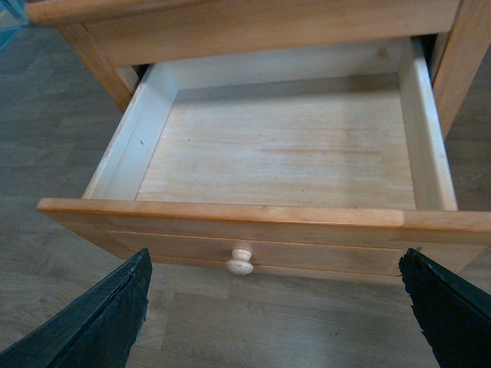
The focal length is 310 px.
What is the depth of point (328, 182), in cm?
34.9
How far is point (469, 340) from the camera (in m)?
0.072
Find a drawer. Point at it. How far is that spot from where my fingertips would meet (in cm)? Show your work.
Where the fingertips would meet: at (270, 256), depth ≈ 10.0 cm
Drawer: at (299, 157), depth ≈ 37.7 cm
Forward = object depth - fingertip depth = 37.7 - 10.0 = 27.7 cm
Right of the fingertips ≈ 5.8 cm
Down from the fingertips ≈ -6.0 cm
Straight-line distance = √(forward² + right² + down²) = √(27.7² + 5.8² + (-6.0)²) = 28.9 cm
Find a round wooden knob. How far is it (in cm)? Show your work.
Location: (239, 266)
Edge pixels: (239, 249), (239, 274)
Span in the image = 274 - 249 = 25 px
True span ≈ 2.3 cm
Distance = focal length × true span / span in the image = 310 × 2.3 / 25 = 28.5 cm
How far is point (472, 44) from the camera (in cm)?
28.3
